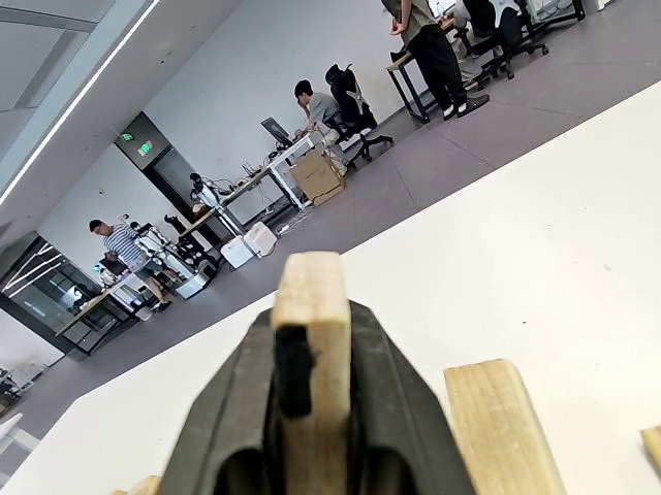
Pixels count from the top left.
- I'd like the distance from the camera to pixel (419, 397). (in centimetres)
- 6.0 cm
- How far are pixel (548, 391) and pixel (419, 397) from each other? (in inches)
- 6.0 in
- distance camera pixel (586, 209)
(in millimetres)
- 242 mm
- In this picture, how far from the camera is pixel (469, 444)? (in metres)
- 0.136 m
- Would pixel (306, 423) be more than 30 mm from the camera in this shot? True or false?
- True
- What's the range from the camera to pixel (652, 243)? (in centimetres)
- 19.1 cm
